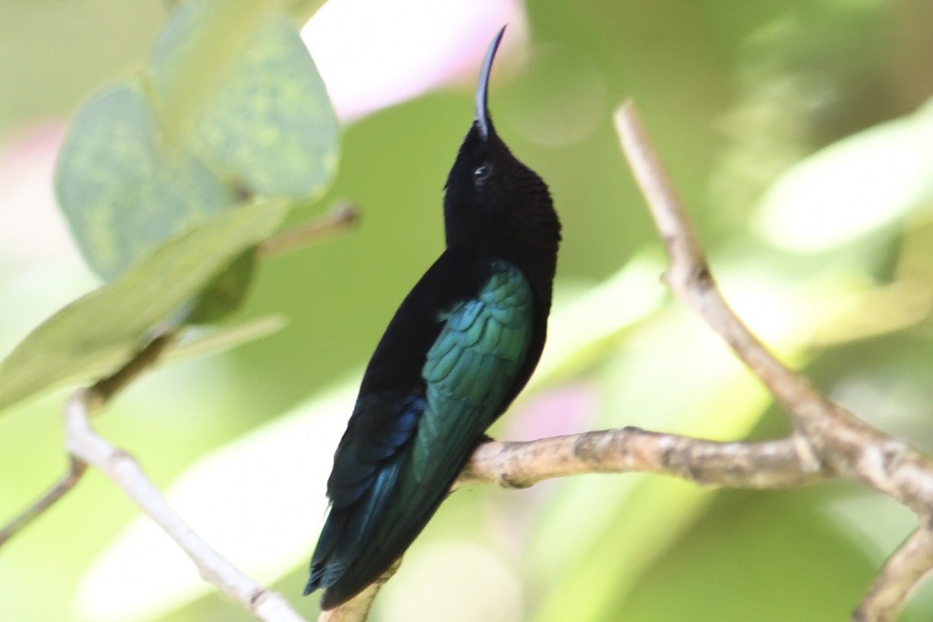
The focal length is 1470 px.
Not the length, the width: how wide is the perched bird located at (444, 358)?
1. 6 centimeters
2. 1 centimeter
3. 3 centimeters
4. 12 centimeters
3.

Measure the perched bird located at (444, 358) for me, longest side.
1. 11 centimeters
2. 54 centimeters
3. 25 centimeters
1.

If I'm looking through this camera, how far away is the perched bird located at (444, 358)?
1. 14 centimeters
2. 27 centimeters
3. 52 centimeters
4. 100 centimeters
2.

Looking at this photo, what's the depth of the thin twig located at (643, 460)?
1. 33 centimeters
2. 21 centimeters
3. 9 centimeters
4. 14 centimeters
2.

